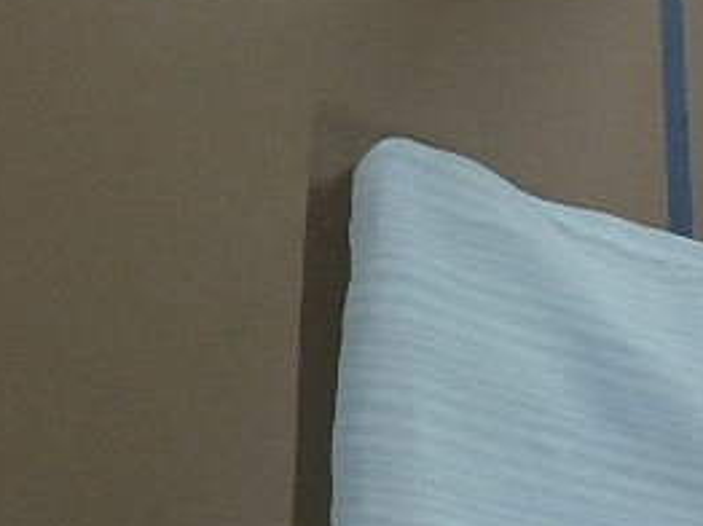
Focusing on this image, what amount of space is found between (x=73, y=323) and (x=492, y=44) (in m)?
0.168

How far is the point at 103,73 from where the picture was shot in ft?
1.109

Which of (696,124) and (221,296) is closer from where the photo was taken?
(221,296)

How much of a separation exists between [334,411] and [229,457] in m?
0.034

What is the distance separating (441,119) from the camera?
389 millimetres

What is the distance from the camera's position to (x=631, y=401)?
0.385 metres

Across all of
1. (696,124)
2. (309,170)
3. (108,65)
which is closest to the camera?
(108,65)

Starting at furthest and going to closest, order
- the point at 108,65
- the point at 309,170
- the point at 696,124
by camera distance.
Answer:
the point at 696,124 → the point at 309,170 → the point at 108,65

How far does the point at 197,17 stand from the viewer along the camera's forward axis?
35.6 centimetres

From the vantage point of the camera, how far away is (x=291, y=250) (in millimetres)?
354

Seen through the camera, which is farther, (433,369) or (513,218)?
(513,218)

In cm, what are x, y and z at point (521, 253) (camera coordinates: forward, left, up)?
(37.0, -5.0, 0.3)

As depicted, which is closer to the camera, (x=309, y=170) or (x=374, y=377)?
(x=374, y=377)

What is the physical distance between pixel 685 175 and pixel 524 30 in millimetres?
76

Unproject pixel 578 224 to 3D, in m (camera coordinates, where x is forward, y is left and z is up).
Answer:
(0.397, -0.071, 0.013)

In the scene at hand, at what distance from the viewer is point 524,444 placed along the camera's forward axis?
0.364 meters

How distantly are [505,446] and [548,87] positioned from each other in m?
0.123

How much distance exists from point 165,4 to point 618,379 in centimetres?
17.5

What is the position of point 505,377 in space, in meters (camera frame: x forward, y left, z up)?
(0.363, -0.044, -0.032)

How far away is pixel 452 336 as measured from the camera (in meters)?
0.354

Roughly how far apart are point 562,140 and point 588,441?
3.83 inches

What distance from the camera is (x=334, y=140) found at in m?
0.369

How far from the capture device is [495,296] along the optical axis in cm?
36.4
